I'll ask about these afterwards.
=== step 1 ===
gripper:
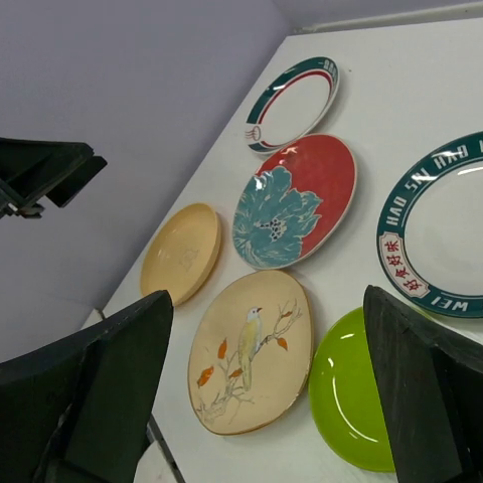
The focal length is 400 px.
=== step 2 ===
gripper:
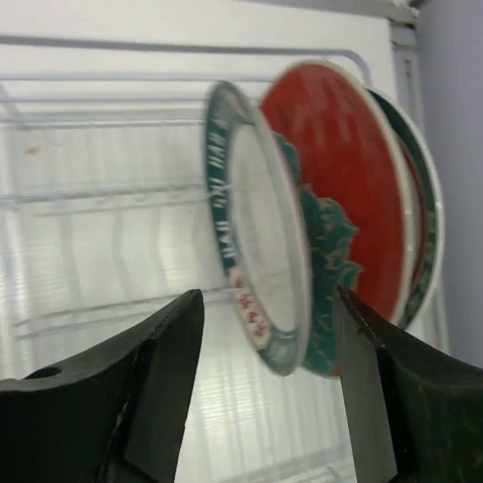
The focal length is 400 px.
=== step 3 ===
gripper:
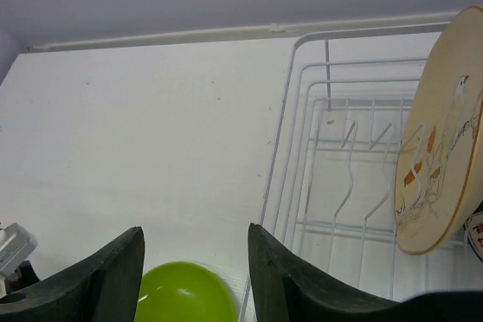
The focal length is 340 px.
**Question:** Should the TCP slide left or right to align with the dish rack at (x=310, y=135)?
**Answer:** Right

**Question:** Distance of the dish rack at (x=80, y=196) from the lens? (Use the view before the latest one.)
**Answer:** 346 mm

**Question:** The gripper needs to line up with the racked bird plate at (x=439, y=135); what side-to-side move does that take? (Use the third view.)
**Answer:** 204 mm right

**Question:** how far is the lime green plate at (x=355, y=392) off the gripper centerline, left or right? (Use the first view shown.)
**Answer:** 77 mm right

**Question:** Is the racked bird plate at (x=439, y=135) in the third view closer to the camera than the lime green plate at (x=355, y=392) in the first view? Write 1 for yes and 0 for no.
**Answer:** 1

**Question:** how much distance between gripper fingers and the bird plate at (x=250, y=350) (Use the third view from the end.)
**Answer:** 366 mm

